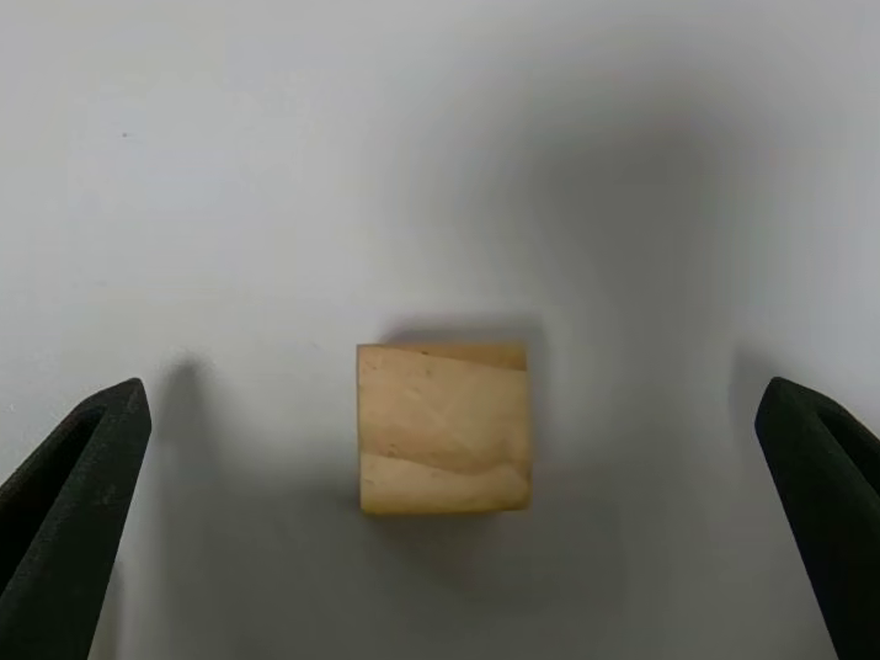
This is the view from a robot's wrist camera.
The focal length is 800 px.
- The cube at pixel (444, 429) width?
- Maybe 2.8 cm.
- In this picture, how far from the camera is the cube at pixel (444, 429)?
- Somewhere near 12.5 cm.
